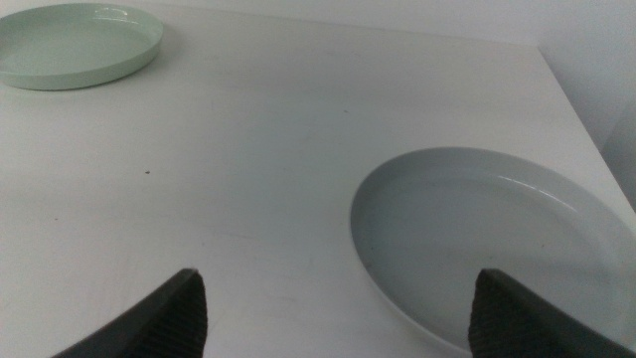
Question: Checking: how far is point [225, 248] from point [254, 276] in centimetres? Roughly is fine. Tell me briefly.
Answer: Looks like 3 centimetres.

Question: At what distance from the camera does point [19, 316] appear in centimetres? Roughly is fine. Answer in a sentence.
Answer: I'd say 24 centimetres.

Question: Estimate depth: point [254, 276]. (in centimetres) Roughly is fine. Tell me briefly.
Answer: Maybe 27 centimetres.

